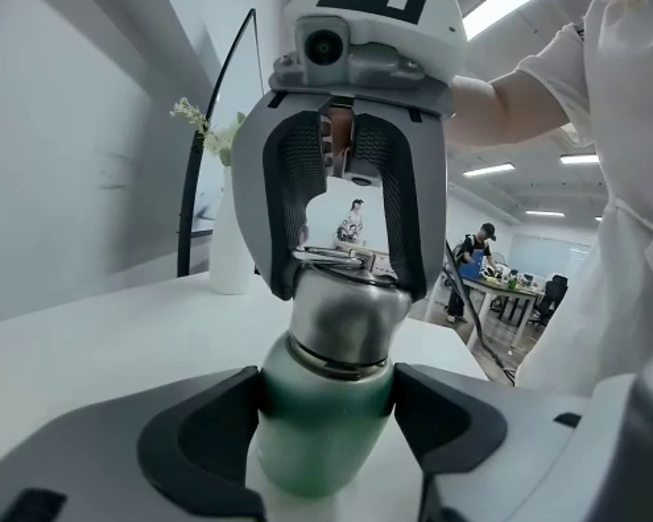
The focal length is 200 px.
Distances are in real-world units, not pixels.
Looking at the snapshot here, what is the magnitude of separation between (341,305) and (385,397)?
0.191 ft

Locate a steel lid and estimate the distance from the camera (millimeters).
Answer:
(344,319), 85 millimeters

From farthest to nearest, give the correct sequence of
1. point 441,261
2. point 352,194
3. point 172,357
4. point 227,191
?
point 352,194, point 227,191, point 172,357, point 441,261

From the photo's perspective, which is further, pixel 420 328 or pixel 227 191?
pixel 420 328

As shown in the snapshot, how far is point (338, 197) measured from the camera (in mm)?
4211

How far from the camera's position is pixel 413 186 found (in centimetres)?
9.0

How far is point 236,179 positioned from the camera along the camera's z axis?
9.4 centimetres

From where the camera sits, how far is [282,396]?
9.2 centimetres

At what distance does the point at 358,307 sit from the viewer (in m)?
0.09

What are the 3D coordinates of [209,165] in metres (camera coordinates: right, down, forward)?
(-0.377, -0.312, 0.555)

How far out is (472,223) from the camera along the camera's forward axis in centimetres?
438.7

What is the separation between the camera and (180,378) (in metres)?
0.15

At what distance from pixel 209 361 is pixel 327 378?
0.17 m

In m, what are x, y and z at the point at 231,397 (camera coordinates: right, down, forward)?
(-0.041, 0.059, 0.071)

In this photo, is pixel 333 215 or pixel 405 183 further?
pixel 333 215

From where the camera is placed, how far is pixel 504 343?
2.21 meters

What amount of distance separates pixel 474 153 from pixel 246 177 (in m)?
5.24

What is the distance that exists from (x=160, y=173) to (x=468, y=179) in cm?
559.4

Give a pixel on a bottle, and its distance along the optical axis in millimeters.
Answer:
(315, 435), 88 millimeters
